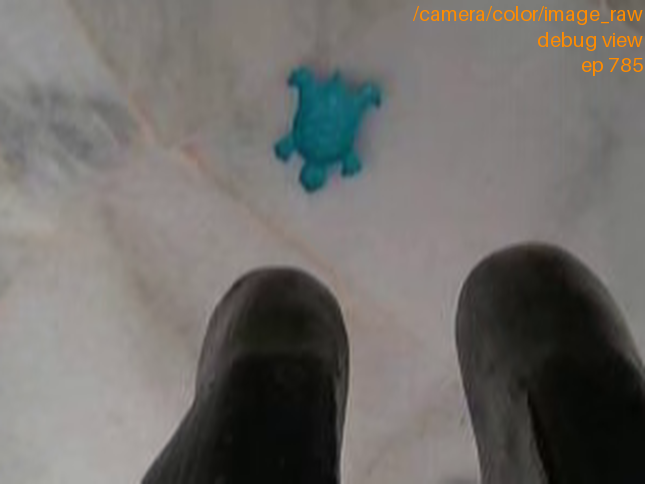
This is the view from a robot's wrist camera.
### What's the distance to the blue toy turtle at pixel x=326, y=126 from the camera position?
roughly 66.4 cm

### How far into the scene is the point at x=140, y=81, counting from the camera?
roughly 68.2 cm

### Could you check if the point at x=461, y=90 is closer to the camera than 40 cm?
no

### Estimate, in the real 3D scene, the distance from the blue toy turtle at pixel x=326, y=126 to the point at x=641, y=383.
roughly 59.2 cm

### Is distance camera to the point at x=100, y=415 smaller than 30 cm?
no

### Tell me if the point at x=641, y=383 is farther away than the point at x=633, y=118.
no

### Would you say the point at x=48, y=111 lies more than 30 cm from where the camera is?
yes

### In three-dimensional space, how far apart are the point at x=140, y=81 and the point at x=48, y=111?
roughly 7.4 cm

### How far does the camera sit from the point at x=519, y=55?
roughly 66.6 cm

